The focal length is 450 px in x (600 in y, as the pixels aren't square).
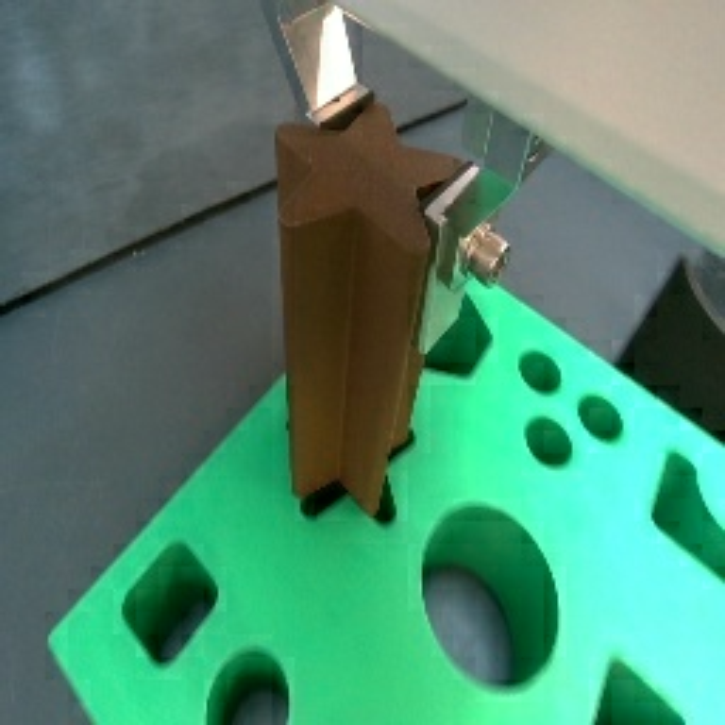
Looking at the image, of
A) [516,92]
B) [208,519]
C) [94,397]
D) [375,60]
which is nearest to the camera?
[516,92]

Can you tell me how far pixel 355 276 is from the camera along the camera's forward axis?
0.132 metres

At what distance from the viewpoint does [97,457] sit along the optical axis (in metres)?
0.237

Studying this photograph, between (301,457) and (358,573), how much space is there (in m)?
0.041

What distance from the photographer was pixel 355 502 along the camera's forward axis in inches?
7.06

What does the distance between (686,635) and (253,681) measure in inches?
6.58

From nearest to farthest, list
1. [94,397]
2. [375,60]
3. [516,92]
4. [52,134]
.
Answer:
[516,92] < [94,397] < [52,134] < [375,60]

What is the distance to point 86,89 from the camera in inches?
11.33

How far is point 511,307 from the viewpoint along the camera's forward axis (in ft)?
0.811

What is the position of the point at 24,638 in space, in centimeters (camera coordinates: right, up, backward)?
(-14.5, -9.0, -19.3)

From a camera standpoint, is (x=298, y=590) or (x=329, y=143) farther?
(x=298, y=590)

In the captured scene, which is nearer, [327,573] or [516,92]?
[516,92]

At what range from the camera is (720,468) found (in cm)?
20.7

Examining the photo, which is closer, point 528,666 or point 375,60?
point 528,666

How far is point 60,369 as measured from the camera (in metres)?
0.262

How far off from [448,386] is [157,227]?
0.229 metres

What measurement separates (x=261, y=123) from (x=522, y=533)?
29.6cm

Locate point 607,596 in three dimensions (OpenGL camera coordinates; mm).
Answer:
(100, -68, -174)

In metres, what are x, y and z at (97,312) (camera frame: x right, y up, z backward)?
(-0.166, 0.026, -0.285)

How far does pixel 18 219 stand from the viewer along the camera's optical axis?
27.6cm

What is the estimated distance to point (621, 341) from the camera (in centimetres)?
31.1

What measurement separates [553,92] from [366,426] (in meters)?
0.102

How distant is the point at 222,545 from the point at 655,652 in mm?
167
